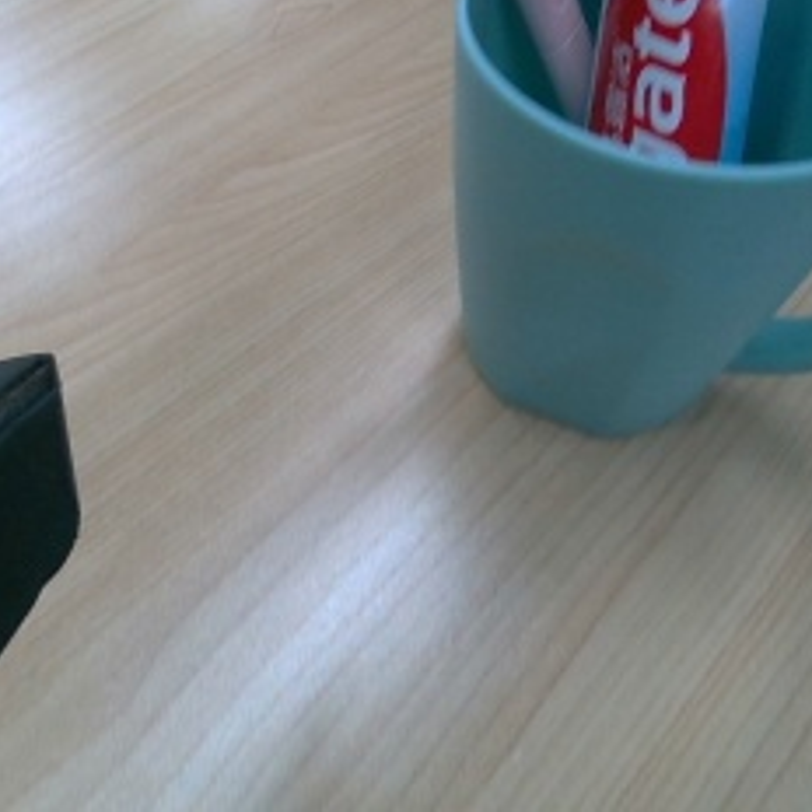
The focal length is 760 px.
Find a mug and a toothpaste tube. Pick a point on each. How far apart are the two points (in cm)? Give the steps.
Mug: pixel (638, 260), depth ≈ 14.0 cm
Toothpaste tube: pixel (680, 15), depth ≈ 13.5 cm
Offset in the image plane ≈ 4.4 cm
Depth offset = 14.0 - 13.5 = 0.5 cm
Total distance = √(offset in the image plane² + depth offset²) = √(4.4² + 0.5²) = 4.4 cm
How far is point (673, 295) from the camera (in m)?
0.147
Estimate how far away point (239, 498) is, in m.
0.198
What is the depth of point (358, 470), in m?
0.202
